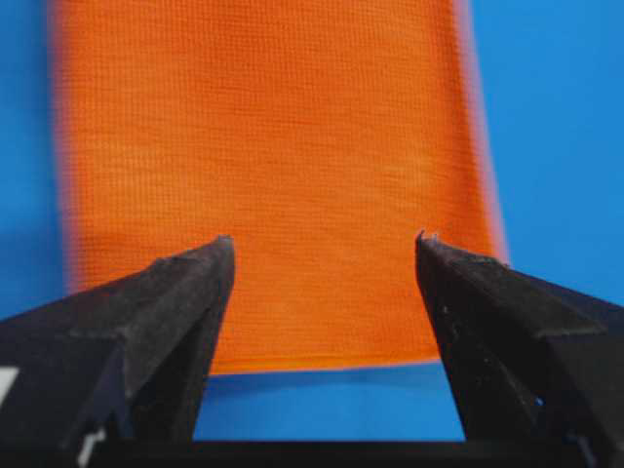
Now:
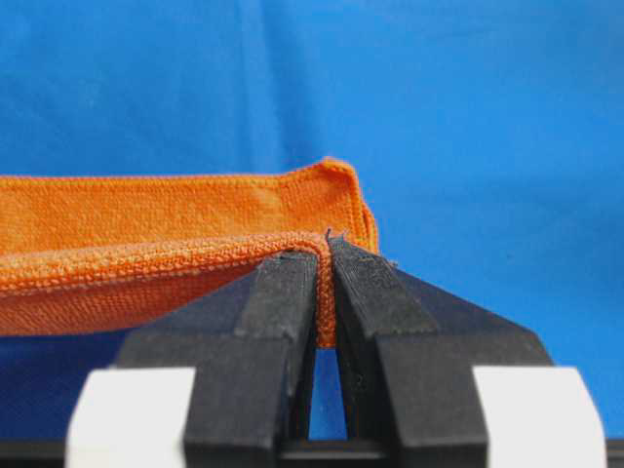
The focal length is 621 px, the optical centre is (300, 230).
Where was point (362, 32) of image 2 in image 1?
out of view
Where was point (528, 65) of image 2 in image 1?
out of view
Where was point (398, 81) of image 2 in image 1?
out of view
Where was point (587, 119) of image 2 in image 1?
out of view
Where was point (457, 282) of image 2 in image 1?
out of view
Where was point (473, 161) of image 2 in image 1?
out of view
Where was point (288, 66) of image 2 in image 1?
out of view
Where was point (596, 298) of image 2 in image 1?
out of view
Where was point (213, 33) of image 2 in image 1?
out of view
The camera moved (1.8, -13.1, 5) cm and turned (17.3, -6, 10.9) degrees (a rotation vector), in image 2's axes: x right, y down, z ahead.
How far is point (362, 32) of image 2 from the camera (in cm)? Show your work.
Match in image 1: out of view, so can't triangulate
Estimated depth ~ 30.4 cm
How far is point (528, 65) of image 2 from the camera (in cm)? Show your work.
Match in image 1: out of view, so can't triangulate
Estimated depth ~ 30.2 cm
